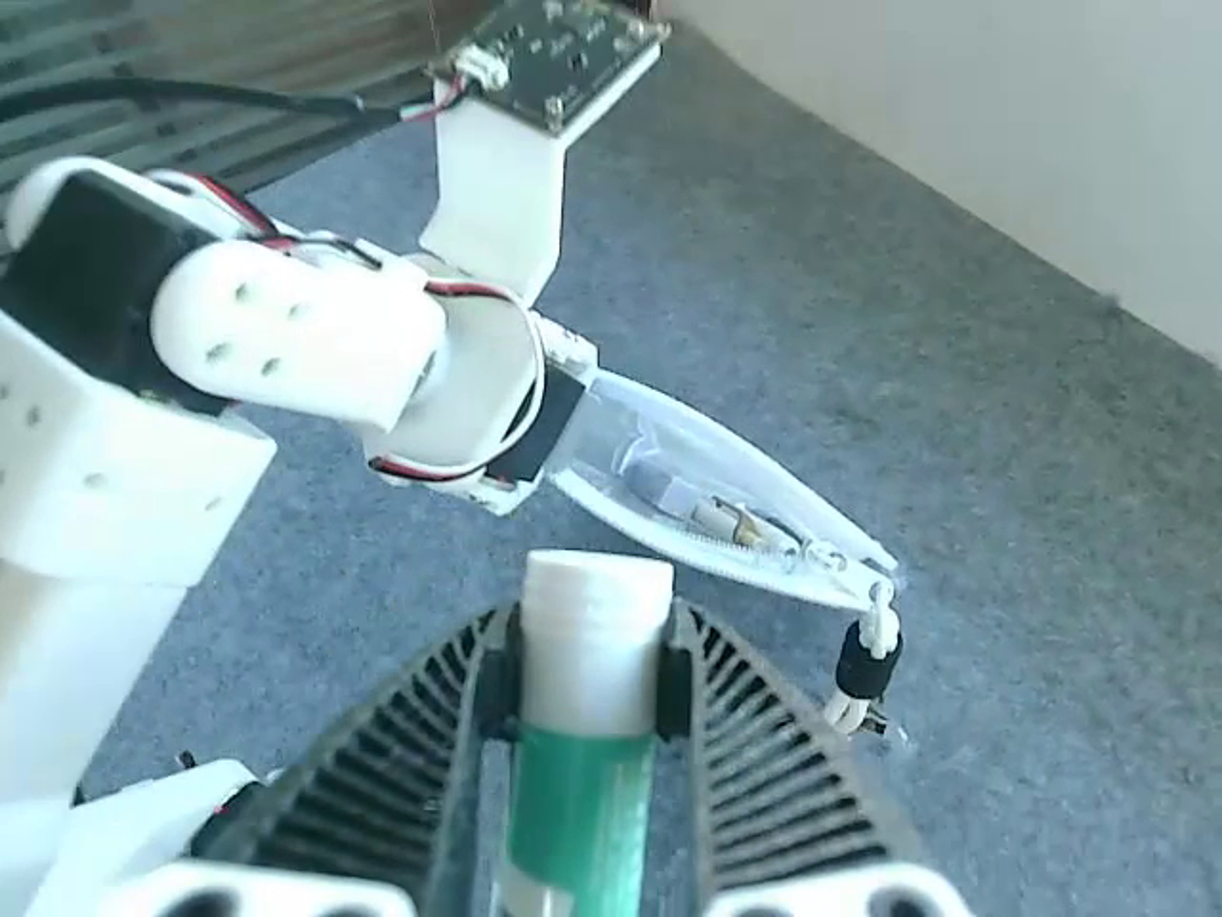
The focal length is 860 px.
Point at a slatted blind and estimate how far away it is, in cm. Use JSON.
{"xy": [291, 46], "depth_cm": 63.0}
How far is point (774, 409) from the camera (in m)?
0.494
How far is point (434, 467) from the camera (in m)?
0.194
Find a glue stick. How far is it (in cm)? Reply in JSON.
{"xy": [596, 610], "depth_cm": 11.4}
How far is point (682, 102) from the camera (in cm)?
67.8
